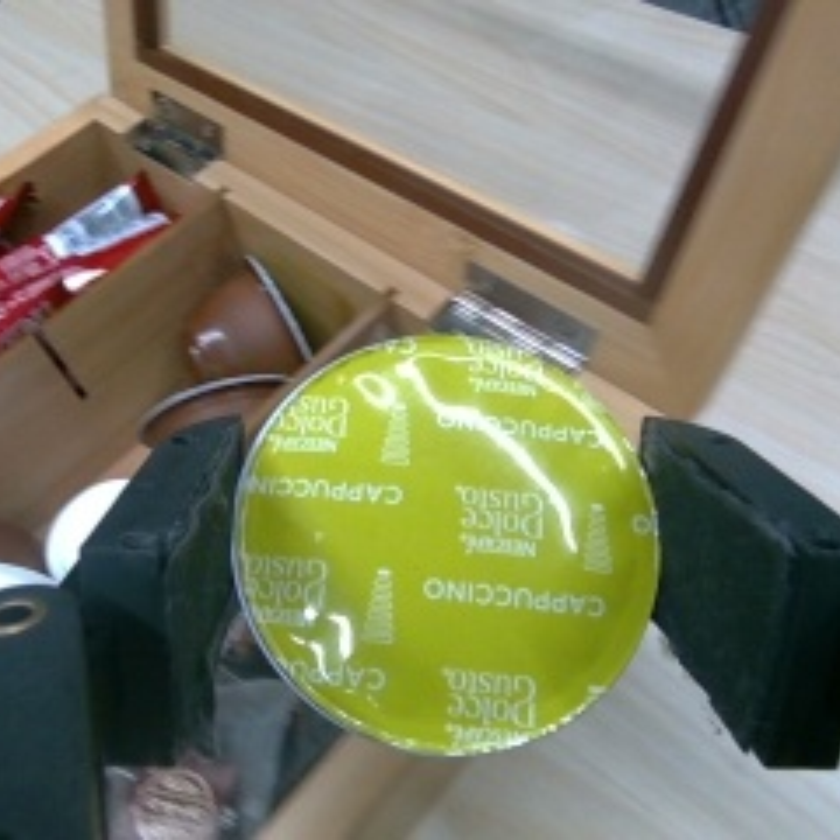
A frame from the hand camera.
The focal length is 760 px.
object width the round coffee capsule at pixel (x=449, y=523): 4.5 cm
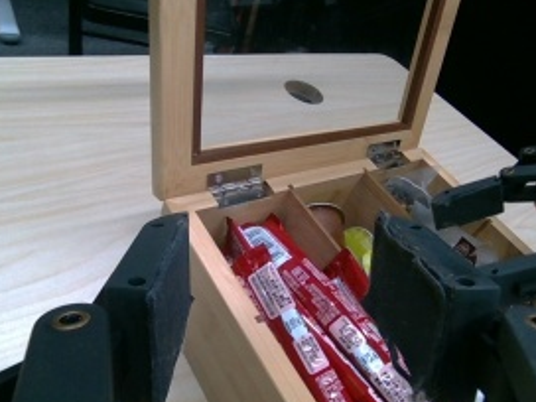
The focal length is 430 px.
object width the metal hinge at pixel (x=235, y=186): 1.9 cm
